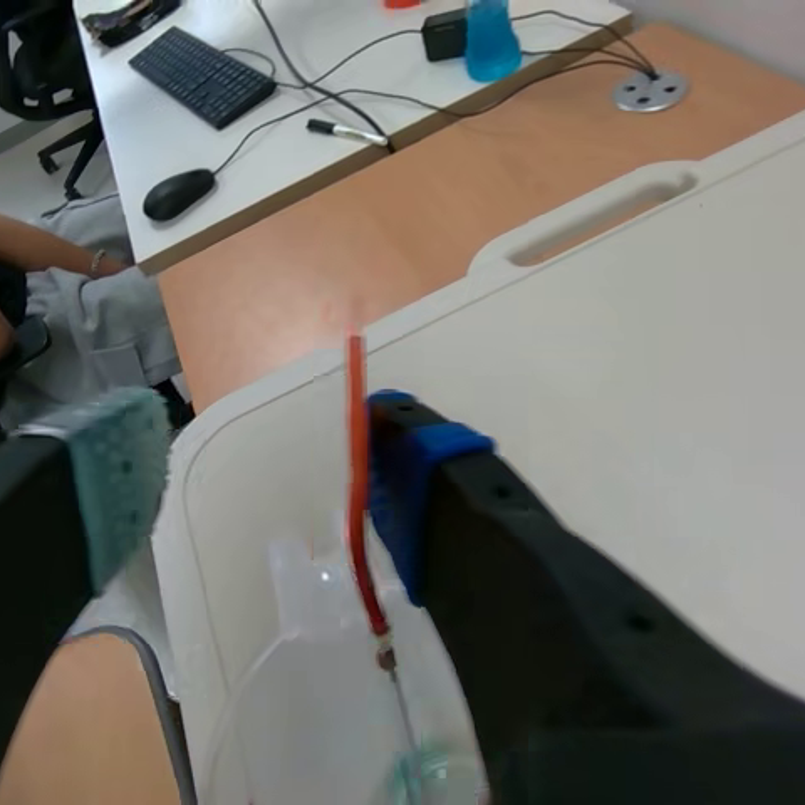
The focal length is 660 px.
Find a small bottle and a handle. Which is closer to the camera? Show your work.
Small bottle: pixel (493, 57), depth: about 79.1 cm
Handle: pixel (636, 193), depth: about 35.1 cm
Depths: 35.1 < 79.1
Closer: handle
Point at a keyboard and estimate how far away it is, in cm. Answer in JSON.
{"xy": [210, 83], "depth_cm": 100.6}
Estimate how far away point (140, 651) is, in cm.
51.0
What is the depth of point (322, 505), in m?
0.29
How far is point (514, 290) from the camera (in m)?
0.33
